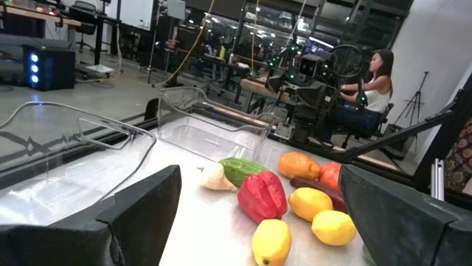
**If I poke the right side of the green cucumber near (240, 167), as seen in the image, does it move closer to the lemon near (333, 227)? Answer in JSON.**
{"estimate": "no"}

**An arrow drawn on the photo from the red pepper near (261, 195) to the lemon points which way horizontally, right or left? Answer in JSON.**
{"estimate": "right"}

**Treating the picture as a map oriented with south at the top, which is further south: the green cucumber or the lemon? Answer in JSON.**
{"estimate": "the green cucumber"}

